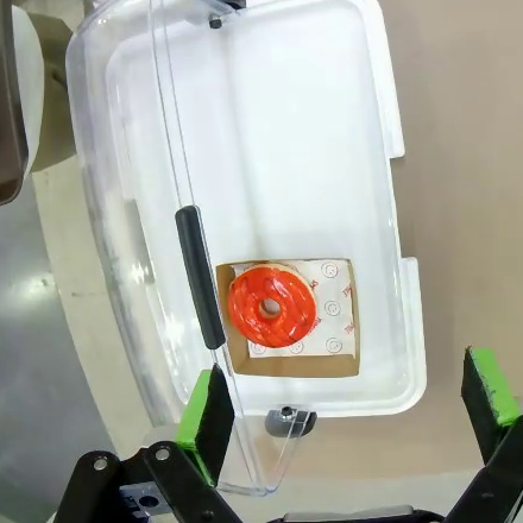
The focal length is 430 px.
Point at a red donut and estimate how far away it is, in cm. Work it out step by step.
Position in the image: (272, 302)
Endpoints: (241, 275), (303, 337)
Span in pixels = √((303 − 241)² + (337 − 275)²) = 88 px
Real span ≈ 9.2 cm
Depth = focal length × real span / span in pixels = 430 × 9.2 / 88 = 45.0 cm
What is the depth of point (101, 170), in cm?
27.8
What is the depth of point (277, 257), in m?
0.457
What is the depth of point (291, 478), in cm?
53.7
